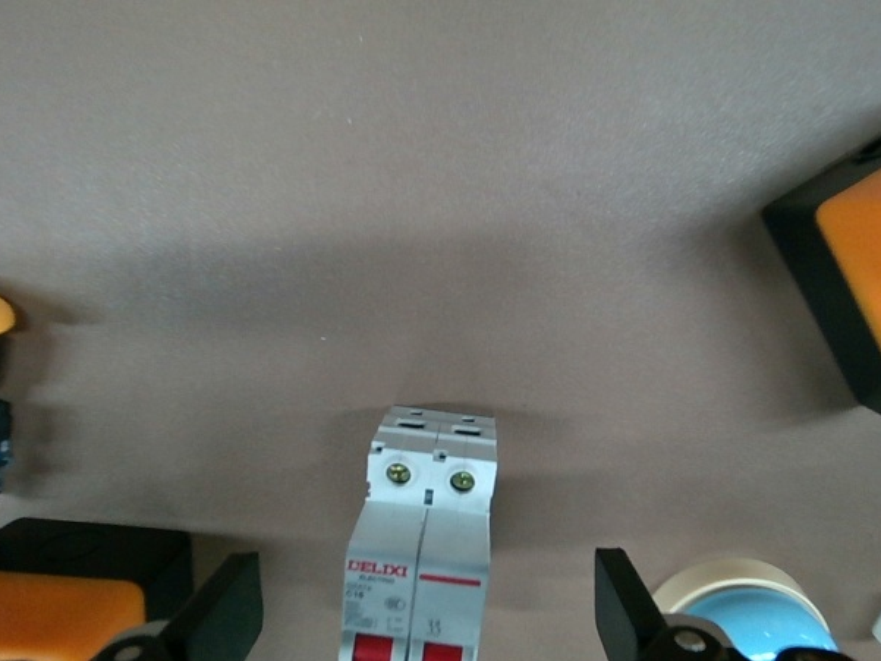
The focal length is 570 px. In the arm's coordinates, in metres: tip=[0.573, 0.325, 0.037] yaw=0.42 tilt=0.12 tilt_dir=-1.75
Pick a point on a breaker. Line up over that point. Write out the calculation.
Breaker: pixel (418, 560)
Where the gripper would land: (427, 560)
Gap right in the image: about 0.000 m
Gap up in the image: about 0.014 m
Image right, in the arm's axes = (cos(yaw), sin(yaw)) = (cos(0.42), sin(0.42)) = (0.913, 0.408)
Image up, in the arm's axes = (-sin(yaw), cos(yaw)) = (-0.408, 0.913)
Move = gap right * image right + gap up * image up = 0.000 * (0.913, 0.408) + 0.014 * (-0.408, 0.913) = (-0.006, 0.013) m
Goal = tip + move = (0.573, 0.325) + (-0.006, 0.013) = (0.567, 0.338) m
Length of the move = sqrt((-0.006)^2 + 0.013^2) = 0.014 m
Lined up before the move (within 0.02 m)? 0.014 < 0.02, so yes
